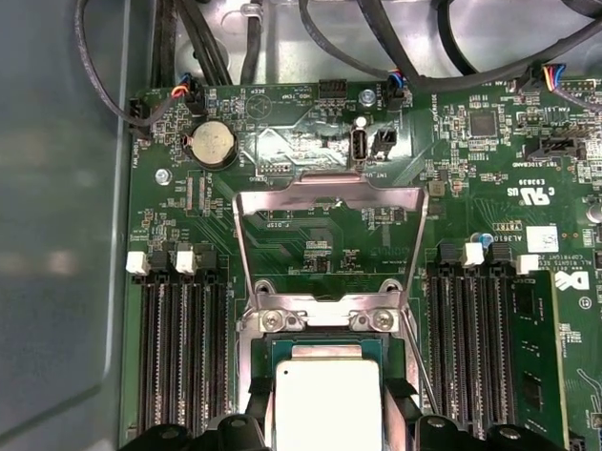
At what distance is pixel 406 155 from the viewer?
0.171 meters

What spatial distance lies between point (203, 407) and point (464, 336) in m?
0.114

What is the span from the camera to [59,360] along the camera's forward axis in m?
0.129

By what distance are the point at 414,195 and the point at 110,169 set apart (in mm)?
134

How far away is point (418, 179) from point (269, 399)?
0.110 meters

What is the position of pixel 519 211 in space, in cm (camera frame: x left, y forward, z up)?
(-9.6, 16.5, 0.6)

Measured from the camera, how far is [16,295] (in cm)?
11.1

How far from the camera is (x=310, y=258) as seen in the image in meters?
0.167

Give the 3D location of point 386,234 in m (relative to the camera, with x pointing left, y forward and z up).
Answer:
(-0.038, 0.167, -0.004)

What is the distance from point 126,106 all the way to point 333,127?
96 mm

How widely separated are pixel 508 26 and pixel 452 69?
38 mm

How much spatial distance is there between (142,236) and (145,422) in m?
0.080

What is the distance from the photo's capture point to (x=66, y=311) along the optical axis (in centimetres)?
13.3

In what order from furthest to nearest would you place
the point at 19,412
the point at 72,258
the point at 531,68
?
the point at 531,68, the point at 72,258, the point at 19,412

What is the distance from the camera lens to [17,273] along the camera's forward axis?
112mm

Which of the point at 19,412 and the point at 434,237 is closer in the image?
the point at 19,412

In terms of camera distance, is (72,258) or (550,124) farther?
(550,124)

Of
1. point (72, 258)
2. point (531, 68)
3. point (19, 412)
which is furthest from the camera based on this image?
point (531, 68)

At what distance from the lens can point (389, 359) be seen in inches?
6.15

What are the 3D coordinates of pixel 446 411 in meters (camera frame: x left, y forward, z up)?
(-0.060, 0.154, -0.077)

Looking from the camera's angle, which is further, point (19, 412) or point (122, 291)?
point (122, 291)

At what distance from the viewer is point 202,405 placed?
159 mm

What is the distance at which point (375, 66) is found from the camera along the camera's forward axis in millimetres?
193
